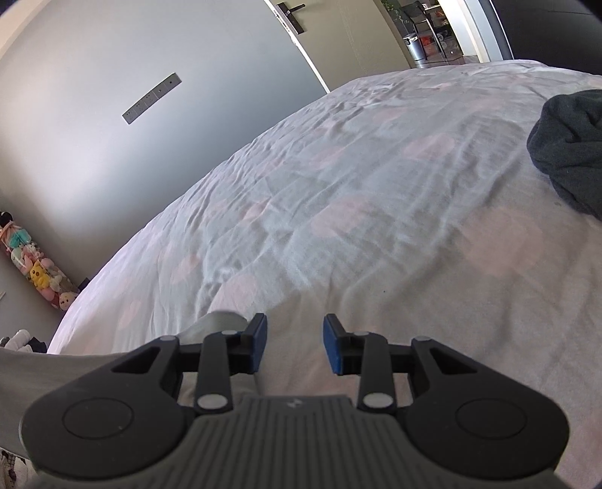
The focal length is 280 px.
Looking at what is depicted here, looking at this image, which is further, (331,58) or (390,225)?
(331,58)

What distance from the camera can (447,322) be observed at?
160mm

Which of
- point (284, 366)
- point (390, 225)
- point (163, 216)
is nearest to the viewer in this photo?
point (284, 366)

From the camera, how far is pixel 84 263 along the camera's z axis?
1758mm

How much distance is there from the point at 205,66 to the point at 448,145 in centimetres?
174.2

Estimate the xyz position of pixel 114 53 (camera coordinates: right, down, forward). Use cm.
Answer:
(-119.4, -131.3, 120.3)

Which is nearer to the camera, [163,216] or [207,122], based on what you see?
[163,216]

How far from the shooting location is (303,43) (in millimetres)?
1430

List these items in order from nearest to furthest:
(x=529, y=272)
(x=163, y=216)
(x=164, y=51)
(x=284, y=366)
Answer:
1. (x=529, y=272)
2. (x=284, y=366)
3. (x=163, y=216)
4. (x=164, y=51)

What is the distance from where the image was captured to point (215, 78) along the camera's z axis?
149.7 centimetres

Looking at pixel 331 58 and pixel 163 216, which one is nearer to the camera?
pixel 163 216

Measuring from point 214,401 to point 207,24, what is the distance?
201.4cm

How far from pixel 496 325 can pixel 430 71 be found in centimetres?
75.5

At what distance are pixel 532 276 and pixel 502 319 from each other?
4.0 cm

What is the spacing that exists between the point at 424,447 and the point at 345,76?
6.582ft

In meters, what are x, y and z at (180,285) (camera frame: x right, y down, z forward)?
(-0.182, 0.051, 0.416)

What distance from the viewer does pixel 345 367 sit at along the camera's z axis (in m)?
0.093

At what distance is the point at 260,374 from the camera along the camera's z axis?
213mm

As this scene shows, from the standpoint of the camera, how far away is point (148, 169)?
5.360 feet

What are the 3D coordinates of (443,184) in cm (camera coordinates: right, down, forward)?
(14.9, -6.9, 25.2)

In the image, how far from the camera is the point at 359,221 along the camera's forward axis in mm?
285

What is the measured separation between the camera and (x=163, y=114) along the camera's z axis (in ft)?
4.987

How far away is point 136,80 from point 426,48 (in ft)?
13.038
